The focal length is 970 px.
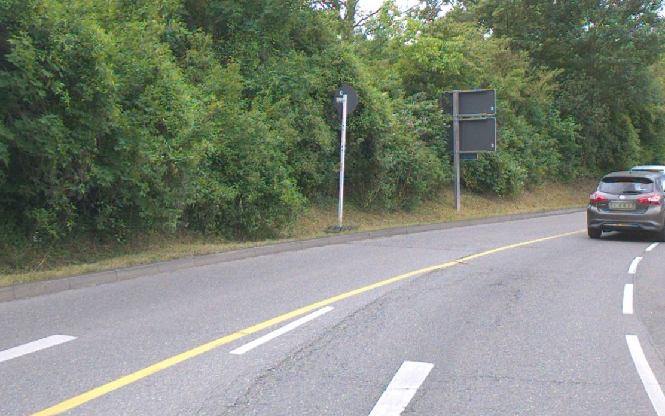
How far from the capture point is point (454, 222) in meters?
24.9

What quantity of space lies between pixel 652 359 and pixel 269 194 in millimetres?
11566

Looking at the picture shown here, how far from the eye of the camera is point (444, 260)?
53.1 feet

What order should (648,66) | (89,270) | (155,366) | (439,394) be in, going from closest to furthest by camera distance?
1. (439,394)
2. (155,366)
3. (89,270)
4. (648,66)

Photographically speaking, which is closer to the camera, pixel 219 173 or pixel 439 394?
pixel 439 394

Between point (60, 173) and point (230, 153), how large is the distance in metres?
5.52

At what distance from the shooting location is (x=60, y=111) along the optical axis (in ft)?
42.9

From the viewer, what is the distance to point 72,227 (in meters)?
14.8

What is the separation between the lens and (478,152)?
32.1 meters

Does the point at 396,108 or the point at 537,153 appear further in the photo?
the point at 537,153

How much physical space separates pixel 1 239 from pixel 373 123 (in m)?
12.1

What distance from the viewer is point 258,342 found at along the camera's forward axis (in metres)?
8.65

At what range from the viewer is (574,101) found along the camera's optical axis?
39.7 meters

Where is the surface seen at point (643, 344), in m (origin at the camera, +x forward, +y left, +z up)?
(9.04, -2.92, -1.22)

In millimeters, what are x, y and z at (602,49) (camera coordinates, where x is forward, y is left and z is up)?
(41736, -11807, 6586)

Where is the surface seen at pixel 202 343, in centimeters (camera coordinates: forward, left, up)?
(833, 111, -110)

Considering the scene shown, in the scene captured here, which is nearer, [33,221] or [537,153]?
[33,221]

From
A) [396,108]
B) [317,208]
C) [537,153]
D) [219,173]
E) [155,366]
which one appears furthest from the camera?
[537,153]

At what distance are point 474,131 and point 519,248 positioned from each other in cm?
1128

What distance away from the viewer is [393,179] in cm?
2600

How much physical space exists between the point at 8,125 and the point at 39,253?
6.20ft

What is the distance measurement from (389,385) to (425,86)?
968 inches

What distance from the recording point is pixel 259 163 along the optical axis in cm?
1811
